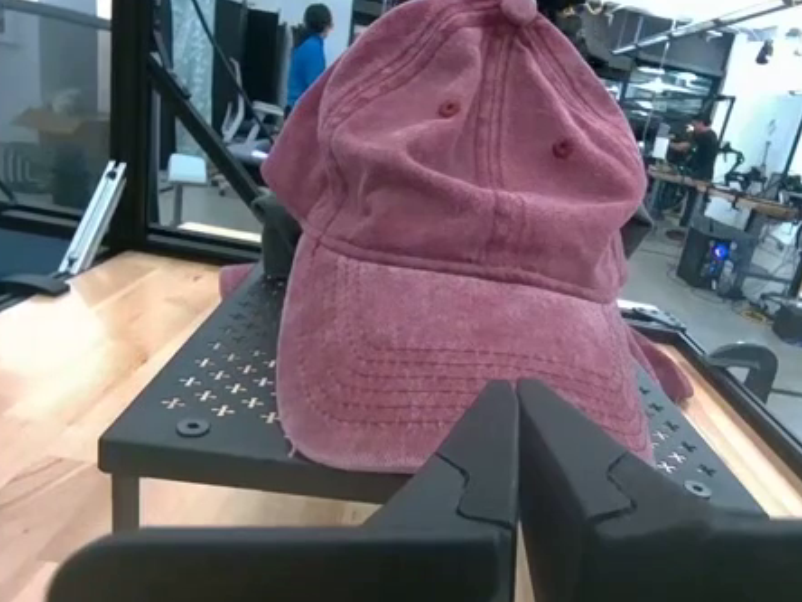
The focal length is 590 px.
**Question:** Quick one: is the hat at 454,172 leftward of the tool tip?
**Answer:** yes

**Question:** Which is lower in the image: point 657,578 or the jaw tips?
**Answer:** In the image, point 657,578 appears lower than the jaw tips.

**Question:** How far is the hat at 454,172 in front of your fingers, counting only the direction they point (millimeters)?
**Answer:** Looking down the gripper's axis, the fingertips are behind the hat at 454,172 by 132 millimeters.

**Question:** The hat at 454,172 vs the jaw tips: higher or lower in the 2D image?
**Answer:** In the 2D image, the hat at 454,172 appears higher than the jaw tips.

